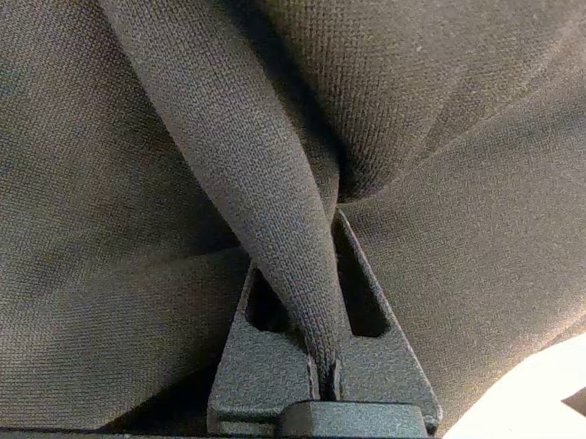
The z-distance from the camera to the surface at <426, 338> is 146 millimetres.
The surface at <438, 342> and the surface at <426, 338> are 5 millimetres apart.
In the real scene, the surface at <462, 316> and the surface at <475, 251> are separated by 25 millimetres, point to point.
